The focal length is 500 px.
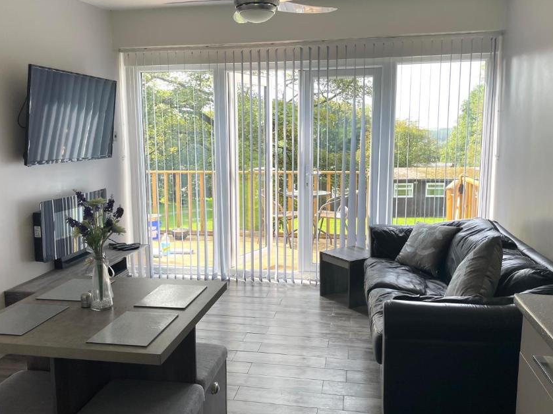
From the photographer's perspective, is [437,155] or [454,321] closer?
[454,321]

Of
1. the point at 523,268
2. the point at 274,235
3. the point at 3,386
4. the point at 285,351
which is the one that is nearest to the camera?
the point at 3,386

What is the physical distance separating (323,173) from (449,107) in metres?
1.31

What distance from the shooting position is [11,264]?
12.0 feet

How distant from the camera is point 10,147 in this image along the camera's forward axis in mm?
3622

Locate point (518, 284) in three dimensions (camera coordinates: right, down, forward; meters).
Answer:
(1.29, 0.41, 2.70)

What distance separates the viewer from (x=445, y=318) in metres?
2.31

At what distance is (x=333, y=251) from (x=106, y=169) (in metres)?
2.41

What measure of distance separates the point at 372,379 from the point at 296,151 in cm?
249

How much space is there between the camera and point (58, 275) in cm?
399

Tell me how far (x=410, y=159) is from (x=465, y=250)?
4.53 ft

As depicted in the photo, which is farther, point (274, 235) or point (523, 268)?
point (274, 235)

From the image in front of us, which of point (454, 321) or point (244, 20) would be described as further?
point (244, 20)

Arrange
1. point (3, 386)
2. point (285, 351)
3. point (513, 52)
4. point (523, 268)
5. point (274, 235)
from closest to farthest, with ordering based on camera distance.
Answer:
point (3, 386), point (523, 268), point (285, 351), point (513, 52), point (274, 235)

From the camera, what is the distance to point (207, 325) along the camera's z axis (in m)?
4.08

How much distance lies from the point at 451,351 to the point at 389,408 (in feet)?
1.33

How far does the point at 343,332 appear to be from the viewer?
3.94m

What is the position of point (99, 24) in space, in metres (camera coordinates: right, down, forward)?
(-1.73, -1.80, 4.85)

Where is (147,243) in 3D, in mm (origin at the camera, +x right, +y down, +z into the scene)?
(-1385, 395, 5309)

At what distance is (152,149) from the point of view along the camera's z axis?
17.1 ft

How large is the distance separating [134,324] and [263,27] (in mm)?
3604

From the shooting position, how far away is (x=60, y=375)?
1797mm

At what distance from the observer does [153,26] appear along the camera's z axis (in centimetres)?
499
